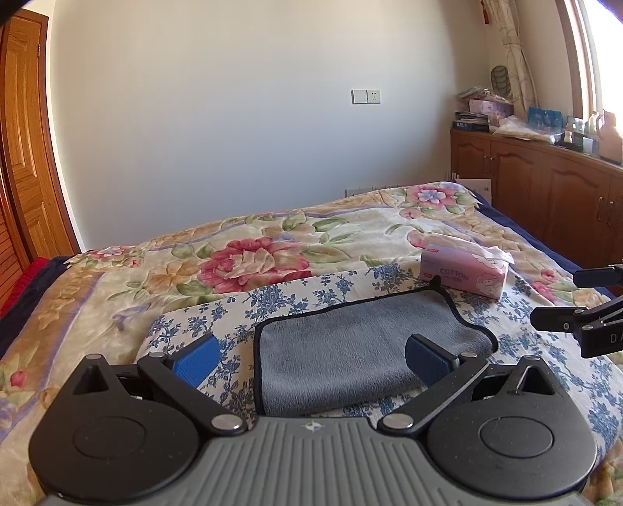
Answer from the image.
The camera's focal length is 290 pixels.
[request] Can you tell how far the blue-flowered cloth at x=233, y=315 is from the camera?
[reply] roughly 47.1 cm
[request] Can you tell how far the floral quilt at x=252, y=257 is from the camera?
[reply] roughly 70.7 cm
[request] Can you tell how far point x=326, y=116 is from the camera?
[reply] roughly 146.5 cm
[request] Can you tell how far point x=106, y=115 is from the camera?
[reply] roughly 116.5 cm
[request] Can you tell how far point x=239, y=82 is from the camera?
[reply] roughly 128.5 cm
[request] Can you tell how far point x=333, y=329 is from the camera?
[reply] roughly 40.0 cm
